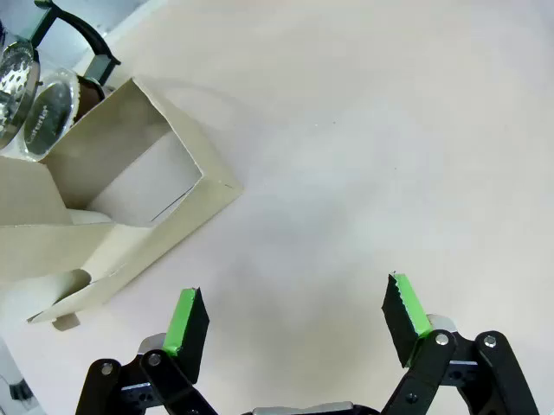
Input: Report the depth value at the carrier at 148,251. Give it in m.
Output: Around 0.216 metres
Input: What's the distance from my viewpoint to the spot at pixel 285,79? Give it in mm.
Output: Around 247 millimetres
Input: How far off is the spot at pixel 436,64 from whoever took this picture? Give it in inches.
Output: Around 9.1 inches
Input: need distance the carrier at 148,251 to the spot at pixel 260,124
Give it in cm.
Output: Around 13.2 centimetres
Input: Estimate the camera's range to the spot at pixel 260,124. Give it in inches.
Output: Around 9.7 inches
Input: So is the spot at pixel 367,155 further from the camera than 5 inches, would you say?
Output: Yes
